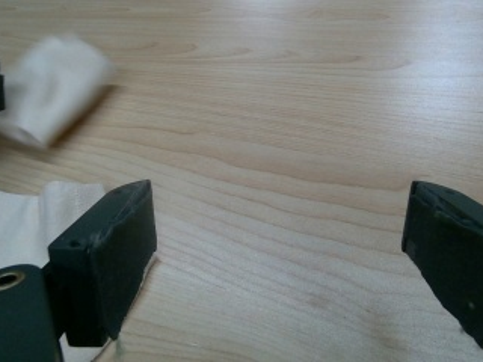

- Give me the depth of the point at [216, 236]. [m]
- 0.163 m.
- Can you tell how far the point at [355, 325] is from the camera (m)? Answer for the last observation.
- 0.126 m.
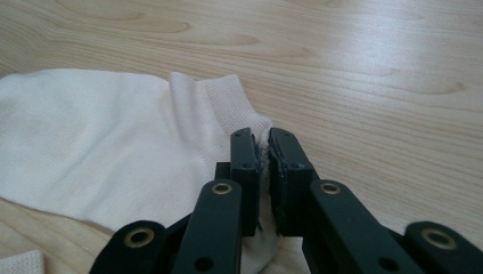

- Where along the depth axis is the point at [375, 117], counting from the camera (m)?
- 0.124 m.
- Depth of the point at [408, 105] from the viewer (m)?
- 0.127 m.
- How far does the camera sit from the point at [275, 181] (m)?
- 0.081 m.
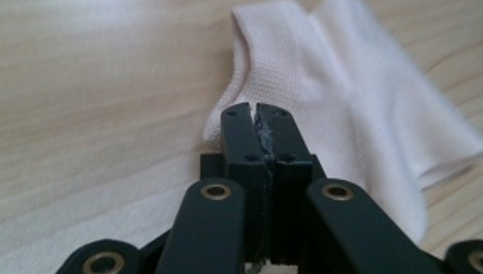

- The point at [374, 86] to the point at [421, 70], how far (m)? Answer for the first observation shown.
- 0.033 m.
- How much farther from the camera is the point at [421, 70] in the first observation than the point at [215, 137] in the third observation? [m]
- 0.082 m.
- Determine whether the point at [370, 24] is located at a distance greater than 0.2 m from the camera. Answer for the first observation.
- Yes.
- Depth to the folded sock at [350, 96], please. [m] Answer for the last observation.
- 0.122 m.
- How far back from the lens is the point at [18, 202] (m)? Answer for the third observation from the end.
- 0.202 m.
